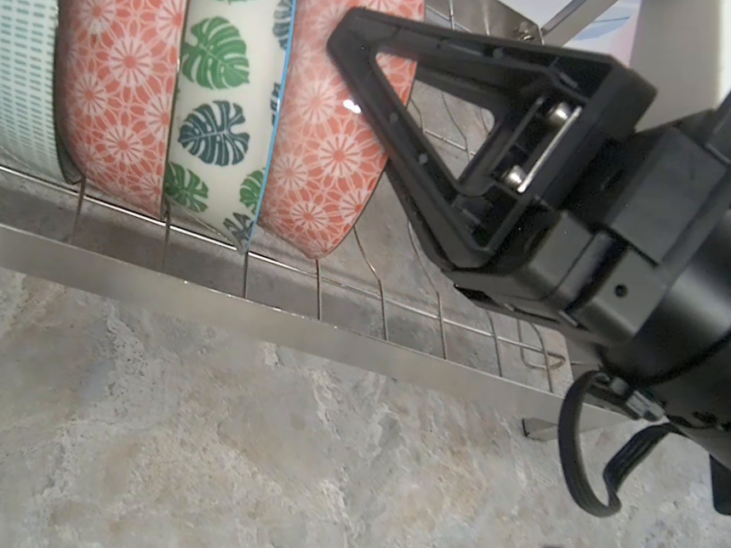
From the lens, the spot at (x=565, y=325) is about 162 mm away.
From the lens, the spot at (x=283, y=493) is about 269 mm away.
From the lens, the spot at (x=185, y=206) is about 214 mm away.
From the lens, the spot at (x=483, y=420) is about 367 mm away.
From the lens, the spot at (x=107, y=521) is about 217 mm away.
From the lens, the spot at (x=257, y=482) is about 262 mm away.
